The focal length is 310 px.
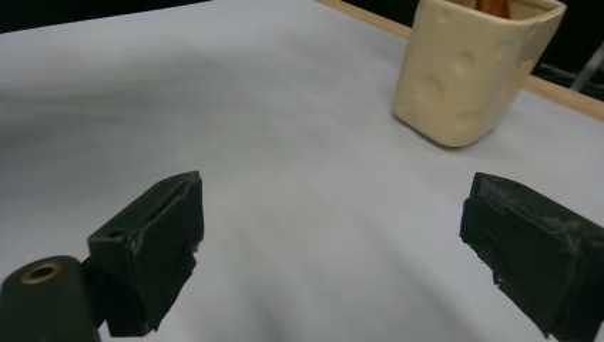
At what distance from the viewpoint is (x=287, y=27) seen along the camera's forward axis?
469mm

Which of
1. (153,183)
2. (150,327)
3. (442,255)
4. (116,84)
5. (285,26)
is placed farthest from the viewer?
(285,26)

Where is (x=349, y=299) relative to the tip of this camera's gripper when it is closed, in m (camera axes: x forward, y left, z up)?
(0.063, -0.019, -0.067)

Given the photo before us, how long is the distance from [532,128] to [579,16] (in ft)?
5.143

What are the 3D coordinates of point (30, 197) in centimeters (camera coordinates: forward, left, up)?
(22.0, 19.4, -1.9)

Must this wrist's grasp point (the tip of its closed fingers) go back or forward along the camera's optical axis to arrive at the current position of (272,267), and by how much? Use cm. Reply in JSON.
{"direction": "forward", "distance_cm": 7.6}

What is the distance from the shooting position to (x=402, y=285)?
0.183 meters

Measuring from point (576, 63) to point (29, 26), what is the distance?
6.512ft

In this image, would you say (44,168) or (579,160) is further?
(579,160)

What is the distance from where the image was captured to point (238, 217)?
21.4cm

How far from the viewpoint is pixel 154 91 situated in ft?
1.065

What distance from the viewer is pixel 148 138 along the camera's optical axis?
0.270 m

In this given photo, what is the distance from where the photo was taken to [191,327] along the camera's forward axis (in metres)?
0.162

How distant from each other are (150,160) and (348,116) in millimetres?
184

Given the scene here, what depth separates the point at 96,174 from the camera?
0.781 ft

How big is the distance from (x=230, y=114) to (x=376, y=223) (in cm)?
17.4

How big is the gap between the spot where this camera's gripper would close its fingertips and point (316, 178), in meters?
0.131

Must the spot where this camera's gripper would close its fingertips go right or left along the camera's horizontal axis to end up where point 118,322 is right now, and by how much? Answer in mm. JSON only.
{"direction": "left", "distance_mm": 48}

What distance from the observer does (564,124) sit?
30.9 centimetres

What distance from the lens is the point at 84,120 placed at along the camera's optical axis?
28.6 cm

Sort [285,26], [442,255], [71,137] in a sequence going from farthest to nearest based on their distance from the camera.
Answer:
[285,26] > [71,137] > [442,255]

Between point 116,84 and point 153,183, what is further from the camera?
point 116,84

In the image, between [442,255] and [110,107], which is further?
[110,107]

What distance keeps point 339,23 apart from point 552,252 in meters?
0.495

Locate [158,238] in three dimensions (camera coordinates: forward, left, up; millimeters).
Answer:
(68, 32, -15)

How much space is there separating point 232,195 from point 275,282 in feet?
0.245

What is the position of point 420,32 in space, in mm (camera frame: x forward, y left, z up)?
(239, -92, 107)
